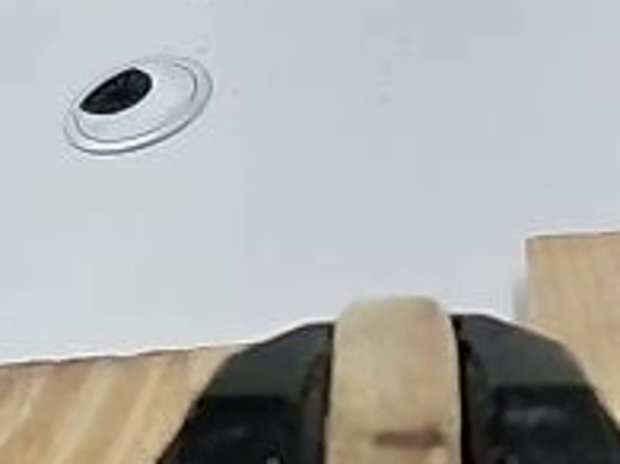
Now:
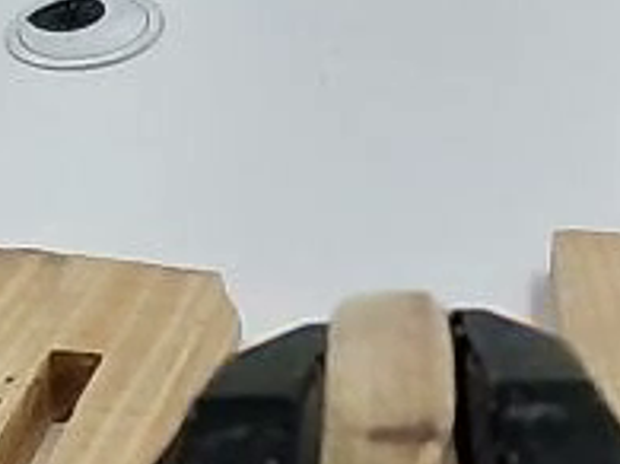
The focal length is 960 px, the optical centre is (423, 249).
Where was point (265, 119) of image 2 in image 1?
[330, 157]
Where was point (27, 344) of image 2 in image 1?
hidden
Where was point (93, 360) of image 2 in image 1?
hidden
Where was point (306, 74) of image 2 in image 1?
[359, 102]
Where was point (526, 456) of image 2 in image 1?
on the gripper
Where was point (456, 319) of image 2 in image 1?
on the gripper
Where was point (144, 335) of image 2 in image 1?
hidden
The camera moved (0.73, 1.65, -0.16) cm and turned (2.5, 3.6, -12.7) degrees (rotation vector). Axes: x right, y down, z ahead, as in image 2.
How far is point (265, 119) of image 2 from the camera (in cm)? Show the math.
In image 1: (330, 157)
Lens distortion: small
Without the rotation = (330, 157) rotated by (-2.5, -3.6, 12.7) degrees = (288, 173)
Parallax in y = 173 - 119 = 54 px
Pixels from centre = 173 - 249 = -76 px
Depth = (focal length * move down - pixels from centre * move ahead) / parallax = (960 * 1.65 - (-76) * (-0.16)) / 54 = (1584 - 12.16) / 54 = 1571.84 / 54 = 29.1 cm
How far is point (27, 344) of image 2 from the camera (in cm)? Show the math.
In image 1: hidden, so can't triangulate
Estimated depth: about 19.0 cm
